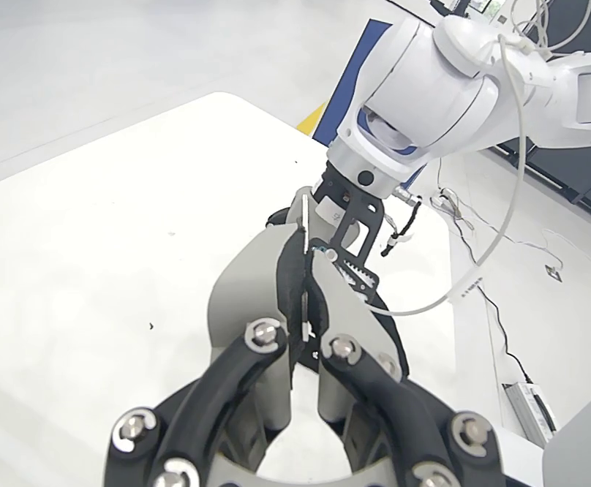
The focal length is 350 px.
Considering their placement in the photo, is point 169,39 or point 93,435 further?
point 169,39

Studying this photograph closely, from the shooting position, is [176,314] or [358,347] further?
[176,314]

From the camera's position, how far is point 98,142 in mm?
498

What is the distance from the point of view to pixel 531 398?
50.22 inches

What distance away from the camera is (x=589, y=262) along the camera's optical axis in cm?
284.1

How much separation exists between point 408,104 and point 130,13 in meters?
3.124

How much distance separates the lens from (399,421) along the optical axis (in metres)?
0.071

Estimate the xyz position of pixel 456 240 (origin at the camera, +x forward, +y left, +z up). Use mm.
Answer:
(2145, -999, 21)

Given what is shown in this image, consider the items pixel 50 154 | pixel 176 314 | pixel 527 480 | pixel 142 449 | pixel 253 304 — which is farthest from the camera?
pixel 50 154

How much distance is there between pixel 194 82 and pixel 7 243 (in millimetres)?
2167

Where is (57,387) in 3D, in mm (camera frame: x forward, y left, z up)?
(270, 188, -114)

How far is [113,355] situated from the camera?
30.4 centimetres

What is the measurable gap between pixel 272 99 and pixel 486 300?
1906 mm

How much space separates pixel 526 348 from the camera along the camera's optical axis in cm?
166.1

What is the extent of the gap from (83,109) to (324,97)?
193.4 centimetres

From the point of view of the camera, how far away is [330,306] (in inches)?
4.08

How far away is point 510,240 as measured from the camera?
2.482m
